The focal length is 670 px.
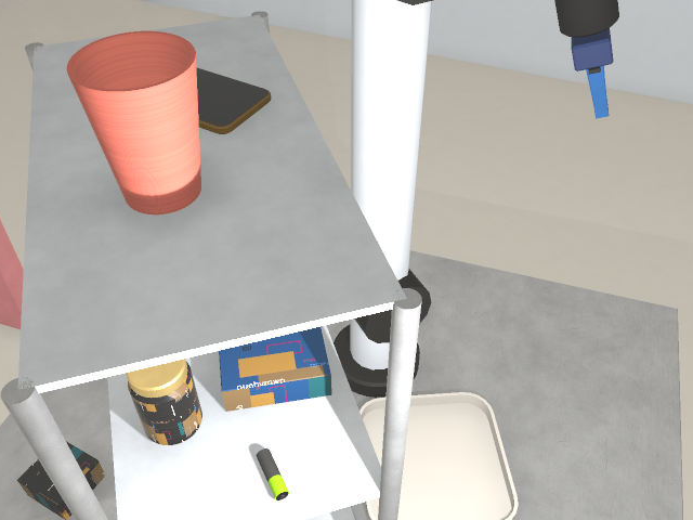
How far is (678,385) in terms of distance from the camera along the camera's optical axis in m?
1.063

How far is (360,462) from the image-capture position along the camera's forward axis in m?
0.663

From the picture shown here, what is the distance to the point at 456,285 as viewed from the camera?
121.9cm

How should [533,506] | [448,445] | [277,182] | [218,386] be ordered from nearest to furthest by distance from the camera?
[277,182]
[218,386]
[533,506]
[448,445]

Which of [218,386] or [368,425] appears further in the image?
[368,425]

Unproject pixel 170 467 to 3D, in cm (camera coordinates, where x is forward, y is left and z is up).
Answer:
(65.8, 17.3, -20.4)

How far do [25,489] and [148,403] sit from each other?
42.2cm

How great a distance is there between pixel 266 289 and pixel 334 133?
8.303 feet

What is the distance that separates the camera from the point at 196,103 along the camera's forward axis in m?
0.486

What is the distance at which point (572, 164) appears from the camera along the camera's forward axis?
2.761 metres

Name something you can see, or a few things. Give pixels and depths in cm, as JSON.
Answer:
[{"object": "cup", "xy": [144, 117], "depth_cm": 45.1}, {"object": "battery", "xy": [272, 475], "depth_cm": 63.8}, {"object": "jar", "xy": [166, 402], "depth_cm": 62.2}, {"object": "box", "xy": [275, 371], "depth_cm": 69.7}]

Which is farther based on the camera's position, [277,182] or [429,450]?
[429,450]

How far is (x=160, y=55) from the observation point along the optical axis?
50.3 cm

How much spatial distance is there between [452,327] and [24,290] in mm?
800

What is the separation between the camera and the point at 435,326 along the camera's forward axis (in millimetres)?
1149

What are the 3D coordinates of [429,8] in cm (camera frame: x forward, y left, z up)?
(67.0, -8.2, 24.9)

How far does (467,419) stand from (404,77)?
544 mm

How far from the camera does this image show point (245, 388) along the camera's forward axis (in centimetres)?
68.3
